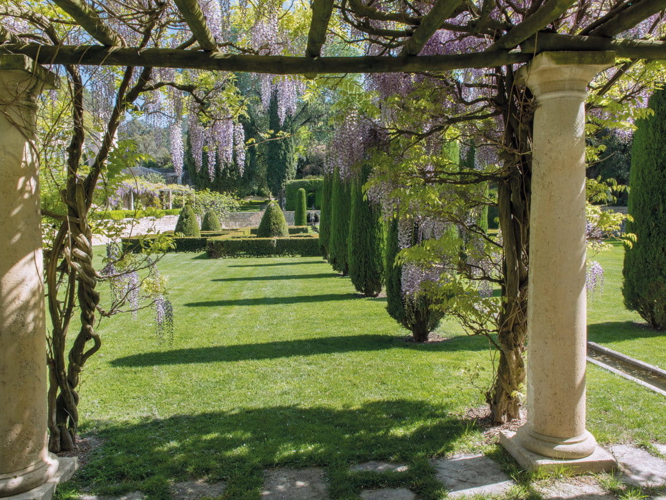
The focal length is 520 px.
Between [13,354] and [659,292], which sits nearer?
[13,354]

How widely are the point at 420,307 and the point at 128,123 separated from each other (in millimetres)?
4224

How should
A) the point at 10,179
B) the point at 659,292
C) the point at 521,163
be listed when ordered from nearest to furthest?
the point at 10,179 < the point at 521,163 < the point at 659,292

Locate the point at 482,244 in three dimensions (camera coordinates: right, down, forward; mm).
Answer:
(1421, -53, 4877)

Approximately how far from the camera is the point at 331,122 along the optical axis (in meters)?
5.19

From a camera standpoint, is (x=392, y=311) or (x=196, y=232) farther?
(x=196, y=232)

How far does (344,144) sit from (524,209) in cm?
245

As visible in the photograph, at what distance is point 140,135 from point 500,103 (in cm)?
4159

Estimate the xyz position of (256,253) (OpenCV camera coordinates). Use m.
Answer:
(-2.97, 0.12, 20.19)

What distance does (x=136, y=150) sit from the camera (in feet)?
12.6

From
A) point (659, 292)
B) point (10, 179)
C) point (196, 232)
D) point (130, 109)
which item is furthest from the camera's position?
point (196, 232)

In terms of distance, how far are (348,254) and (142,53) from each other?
10.0 metres

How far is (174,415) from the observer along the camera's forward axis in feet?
14.7

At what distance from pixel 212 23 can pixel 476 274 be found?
12.0 feet

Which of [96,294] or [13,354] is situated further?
[96,294]

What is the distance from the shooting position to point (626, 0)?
297 cm

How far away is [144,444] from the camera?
3.82 m

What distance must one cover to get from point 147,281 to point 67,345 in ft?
10.6

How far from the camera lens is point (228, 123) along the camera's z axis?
655 cm

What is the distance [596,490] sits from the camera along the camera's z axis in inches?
111

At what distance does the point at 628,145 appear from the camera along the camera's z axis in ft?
82.4

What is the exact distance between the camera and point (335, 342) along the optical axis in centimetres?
716

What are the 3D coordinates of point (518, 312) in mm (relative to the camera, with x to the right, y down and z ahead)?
(1325, 445, 3668)
